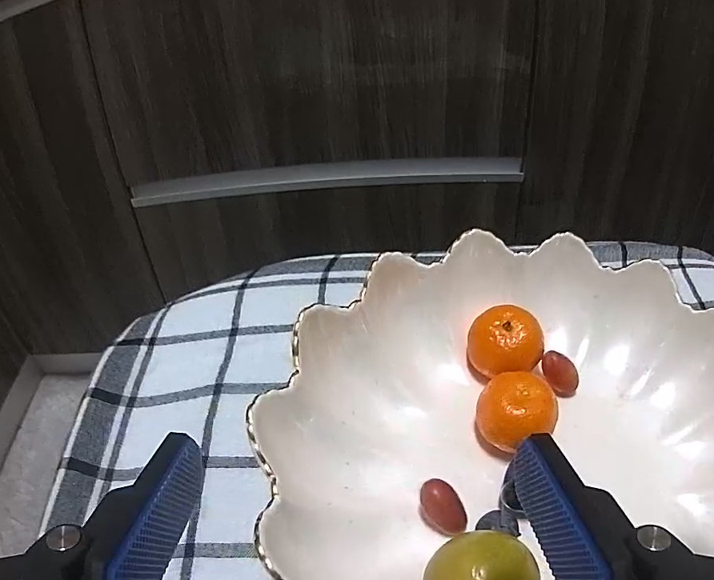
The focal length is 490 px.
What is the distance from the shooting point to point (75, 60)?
53.5cm

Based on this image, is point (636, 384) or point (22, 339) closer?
point (636, 384)

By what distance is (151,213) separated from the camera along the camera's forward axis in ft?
2.270

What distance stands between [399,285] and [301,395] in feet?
0.294

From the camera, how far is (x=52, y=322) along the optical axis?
0.826m

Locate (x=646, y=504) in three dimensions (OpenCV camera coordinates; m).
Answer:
(0.153, 0.112, 0.210)

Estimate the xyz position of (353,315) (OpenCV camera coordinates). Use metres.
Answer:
(-0.002, 0.014, 0.264)

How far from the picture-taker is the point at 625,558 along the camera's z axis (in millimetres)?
66

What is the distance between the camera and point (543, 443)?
10.6cm

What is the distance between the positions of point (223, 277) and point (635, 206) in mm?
677

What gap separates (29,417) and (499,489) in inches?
39.64

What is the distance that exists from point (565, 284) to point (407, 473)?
15.4 cm

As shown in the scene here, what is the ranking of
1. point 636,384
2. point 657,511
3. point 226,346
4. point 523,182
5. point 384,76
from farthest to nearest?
point 523,182 → point 384,76 → point 226,346 → point 636,384 → point 657,511

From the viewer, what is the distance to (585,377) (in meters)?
0.279

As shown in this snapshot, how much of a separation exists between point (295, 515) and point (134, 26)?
0.603 metres

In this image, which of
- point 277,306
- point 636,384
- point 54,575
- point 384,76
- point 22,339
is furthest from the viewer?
point 22,339

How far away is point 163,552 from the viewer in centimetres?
8.3

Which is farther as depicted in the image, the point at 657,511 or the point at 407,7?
the point at 407,7

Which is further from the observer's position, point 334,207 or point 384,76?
point 334,207

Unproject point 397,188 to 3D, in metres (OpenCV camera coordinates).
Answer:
(0.056, -0.142, 0.682)

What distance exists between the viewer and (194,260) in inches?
29.46

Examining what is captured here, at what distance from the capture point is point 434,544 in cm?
21.0

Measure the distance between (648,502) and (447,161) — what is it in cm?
53.8
